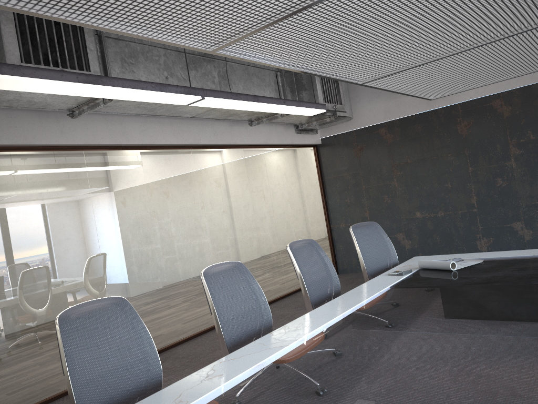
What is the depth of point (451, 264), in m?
3.849
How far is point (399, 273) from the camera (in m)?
3.859
